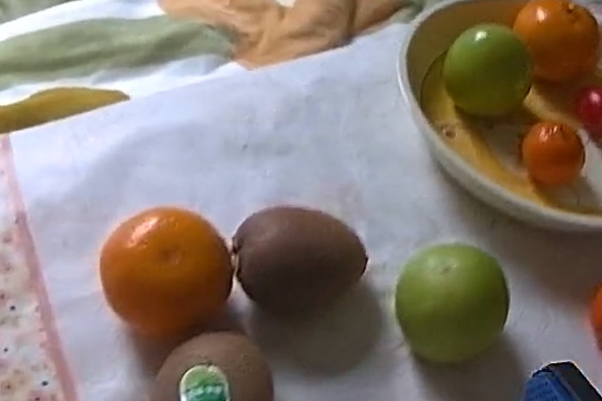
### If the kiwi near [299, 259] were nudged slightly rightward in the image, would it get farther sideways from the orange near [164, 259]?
Yes

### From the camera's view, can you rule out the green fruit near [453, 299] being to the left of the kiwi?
Yes

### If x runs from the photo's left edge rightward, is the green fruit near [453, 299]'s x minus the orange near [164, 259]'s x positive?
Yes

